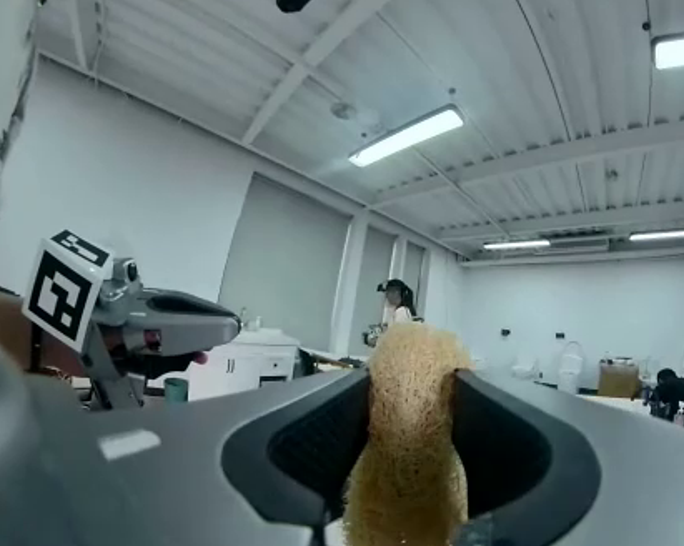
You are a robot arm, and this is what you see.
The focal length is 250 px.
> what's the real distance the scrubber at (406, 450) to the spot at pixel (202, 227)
Approximately 292 cm.
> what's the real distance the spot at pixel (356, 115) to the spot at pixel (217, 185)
Approximately 180 cm.
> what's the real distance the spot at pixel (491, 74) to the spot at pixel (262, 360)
Approximately 306 cm.
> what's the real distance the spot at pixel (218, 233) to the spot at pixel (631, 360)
Approximately 584 cm.
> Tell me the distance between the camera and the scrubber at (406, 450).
Approximately 10 cm.
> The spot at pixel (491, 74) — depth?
Approximately 117 cm.
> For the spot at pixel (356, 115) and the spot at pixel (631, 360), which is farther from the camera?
The spot at pixel (631, 360).
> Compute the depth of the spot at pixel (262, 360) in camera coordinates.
Approximately 244 cm.
